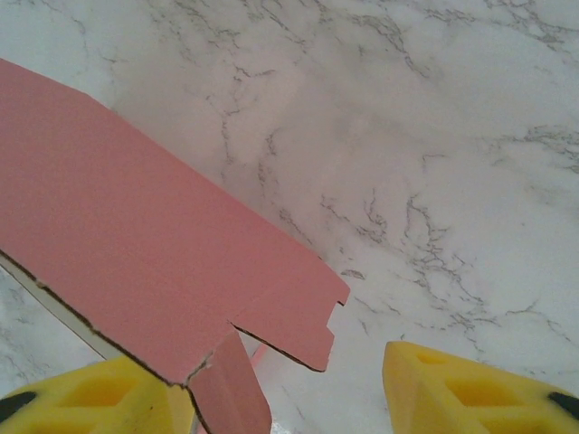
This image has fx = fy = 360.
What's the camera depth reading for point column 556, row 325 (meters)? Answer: About 0.205 m
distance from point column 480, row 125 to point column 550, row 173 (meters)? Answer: About 0.049 m
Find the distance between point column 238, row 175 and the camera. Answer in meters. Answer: About 0.247 m
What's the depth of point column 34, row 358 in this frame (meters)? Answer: About 0.270 m
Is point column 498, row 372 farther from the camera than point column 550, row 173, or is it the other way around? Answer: Point column 550, row 173
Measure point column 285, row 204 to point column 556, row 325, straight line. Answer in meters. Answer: About 0.177 m
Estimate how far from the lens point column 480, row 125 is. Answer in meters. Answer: About 0.219 m
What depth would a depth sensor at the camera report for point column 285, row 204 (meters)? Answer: About 0.240 m
